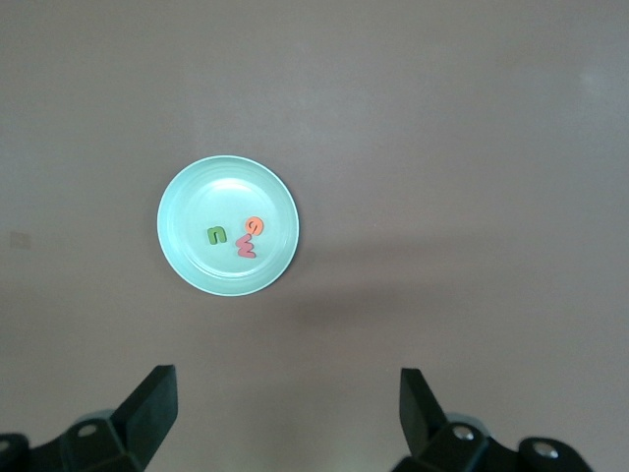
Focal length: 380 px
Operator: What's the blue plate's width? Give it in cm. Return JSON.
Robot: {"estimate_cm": 19.7}
